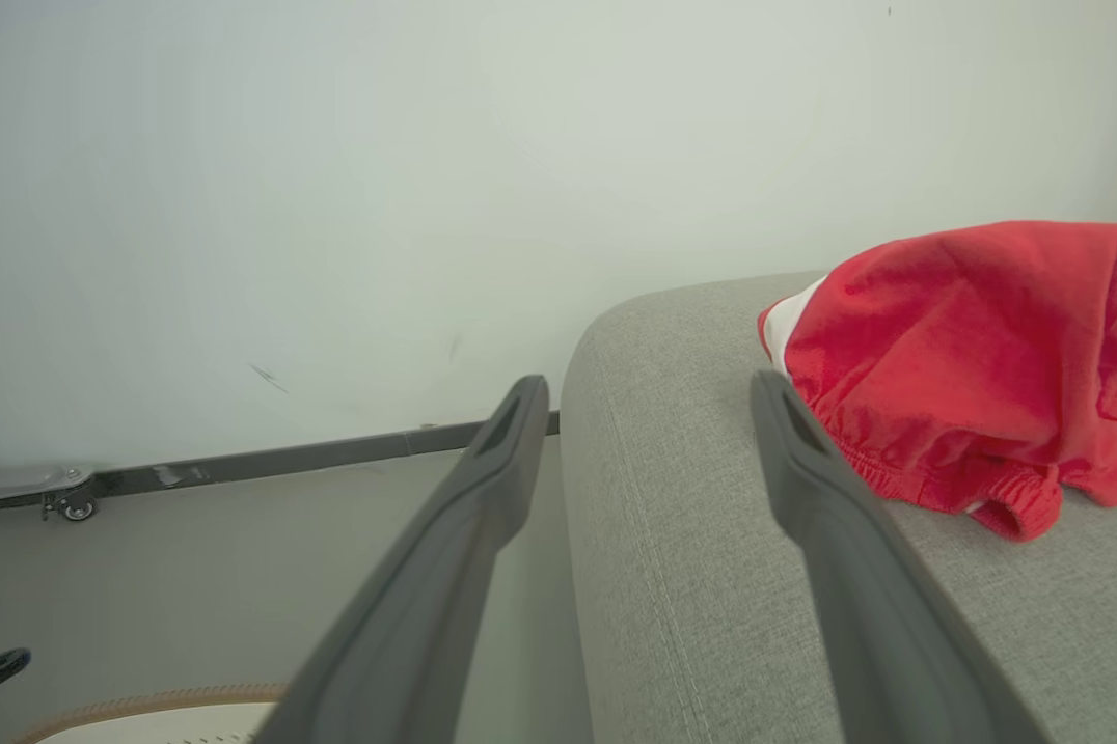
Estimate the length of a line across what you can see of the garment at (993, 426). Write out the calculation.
Actual size ≈ 12.8 cm
Edges: (930, 234), (1031, 538)
Size in pixels = √((1031 - 930)² + (538 - 234)²) = 320 px
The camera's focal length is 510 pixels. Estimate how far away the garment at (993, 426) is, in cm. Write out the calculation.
Distance = focal length × actual size / size in pixels = 510 × 12.8 / 320 = 20.4 cm
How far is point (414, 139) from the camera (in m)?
0.62
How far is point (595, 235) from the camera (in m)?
0.72
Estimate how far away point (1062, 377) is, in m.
0.17
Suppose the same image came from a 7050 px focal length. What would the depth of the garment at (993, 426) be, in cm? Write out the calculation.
Distance = focal length × actual size / size in pixels = 7050 × 12.8 / 320 = 282.0 cm
